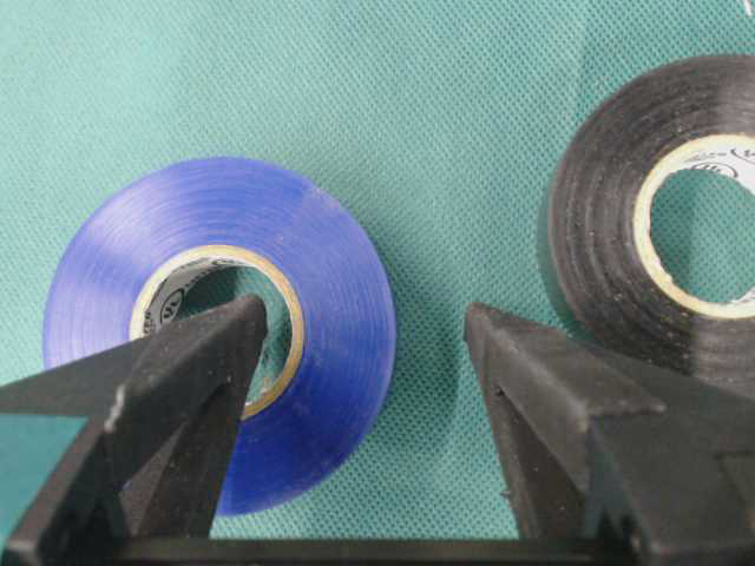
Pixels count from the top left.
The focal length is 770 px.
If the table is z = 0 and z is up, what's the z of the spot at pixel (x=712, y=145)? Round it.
Its height is 2 cm.

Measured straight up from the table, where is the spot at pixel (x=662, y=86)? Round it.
It's 2 cm up.

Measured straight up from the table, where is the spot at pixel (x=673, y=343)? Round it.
Its height is 2 cm.

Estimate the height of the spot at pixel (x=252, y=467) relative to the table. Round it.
It's 2 cm up.

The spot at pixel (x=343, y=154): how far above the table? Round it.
Its height is 0 cm.

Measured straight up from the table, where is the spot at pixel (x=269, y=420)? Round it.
It's 2 cm up.

